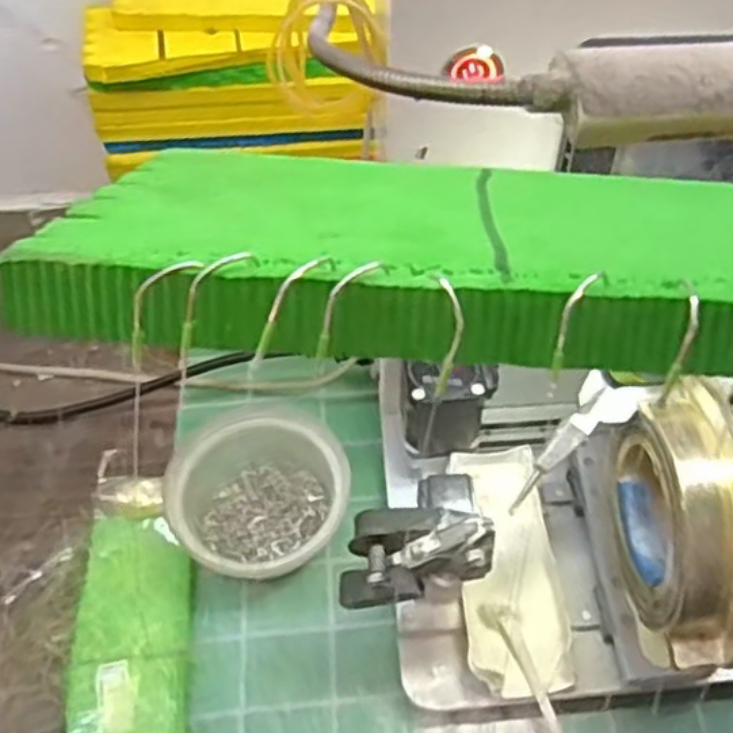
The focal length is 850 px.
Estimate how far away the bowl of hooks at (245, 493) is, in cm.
49.0
